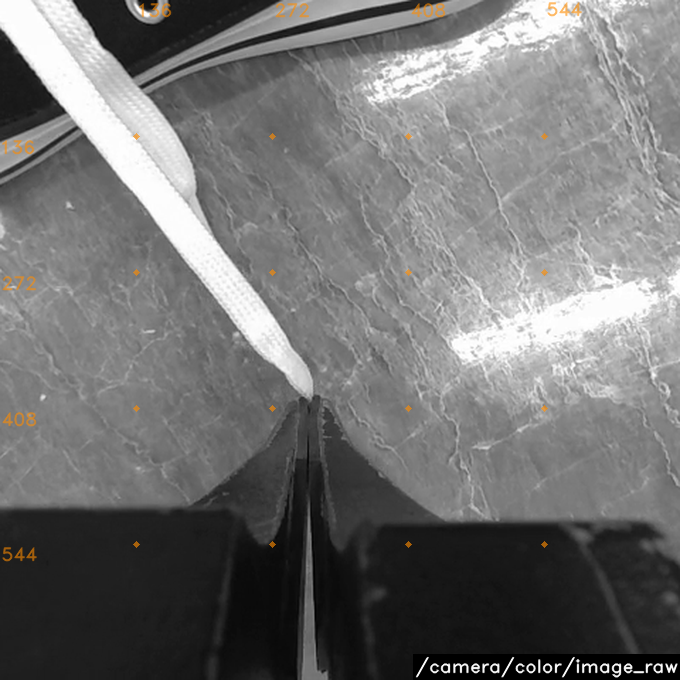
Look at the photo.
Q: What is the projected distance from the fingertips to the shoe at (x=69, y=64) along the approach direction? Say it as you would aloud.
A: four centimetres
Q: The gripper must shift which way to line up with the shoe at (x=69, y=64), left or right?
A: left
